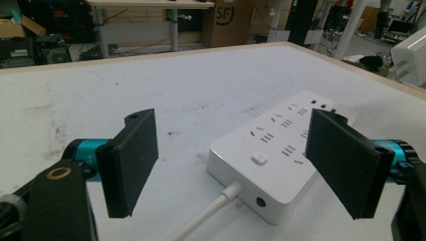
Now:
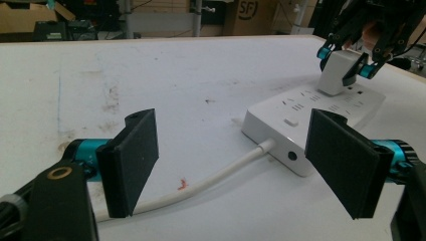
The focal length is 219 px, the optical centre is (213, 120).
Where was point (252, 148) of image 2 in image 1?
[217, 193]
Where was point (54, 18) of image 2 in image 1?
[21, 33]
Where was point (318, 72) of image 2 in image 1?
[292, 86]
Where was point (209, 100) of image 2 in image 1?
[172, 133]
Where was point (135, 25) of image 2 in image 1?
[109, 37]
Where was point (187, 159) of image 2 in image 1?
[140, 216]
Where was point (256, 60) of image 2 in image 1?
[227, 77]
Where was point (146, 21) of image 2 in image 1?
[120, 32]
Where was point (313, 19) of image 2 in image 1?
[289, 21]
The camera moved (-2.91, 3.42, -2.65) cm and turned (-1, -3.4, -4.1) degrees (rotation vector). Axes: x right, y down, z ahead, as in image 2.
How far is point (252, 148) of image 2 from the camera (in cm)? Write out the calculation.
Same point in image 1: (217, 193)
Lens distortion: small
With the camera's turn undone = (217, 193) rotated by (1, 3.4, 4.1) degrees = (225, 189)
Shift in y = 189 - 148 = 41 px
Pixels from centre = 189 - 120 = 69 px
Depth = (focal length * move down - pixels from centre * move ahead) / shift = (219 * 3.42 - 69 * (-2.65)) / 41 = (748.98 - (-182.85)) / 41 = 931.83 / 41 = 22.7 cm
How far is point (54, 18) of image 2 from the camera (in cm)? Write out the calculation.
Same point in image 1: (21, 33)
Lens distortion: small
With the camera's turn undone = (21, 33) rotated by (1, 3.4, 4.1) degrees = (48, 20)
Shift in x = 48 - 54 = -6 px, too small to triangulate
Depth by eye ~ 189.9 cm
